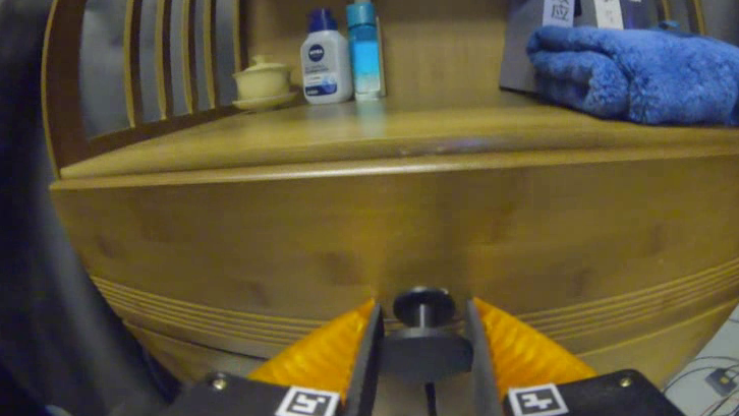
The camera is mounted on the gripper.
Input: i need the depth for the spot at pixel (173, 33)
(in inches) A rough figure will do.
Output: Maybe 12 inches.
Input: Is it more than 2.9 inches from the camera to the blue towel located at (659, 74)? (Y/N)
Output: Y
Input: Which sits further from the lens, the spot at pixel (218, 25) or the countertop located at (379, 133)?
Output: the spot at pixel (218, 25)
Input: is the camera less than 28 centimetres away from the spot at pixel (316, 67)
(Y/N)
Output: N
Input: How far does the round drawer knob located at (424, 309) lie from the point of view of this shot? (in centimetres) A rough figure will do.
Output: The round drawer knob located at (424, 309) sits about 13 centimetres away.
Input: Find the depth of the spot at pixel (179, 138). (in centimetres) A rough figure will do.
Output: About 23 centimetres.
